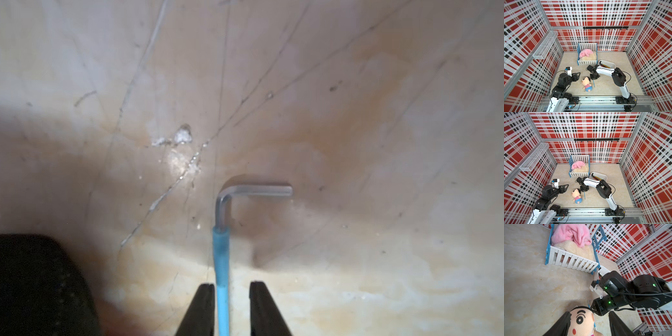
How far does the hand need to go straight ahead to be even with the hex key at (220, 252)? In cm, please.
0.9 cm

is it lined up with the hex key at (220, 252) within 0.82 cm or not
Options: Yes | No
No

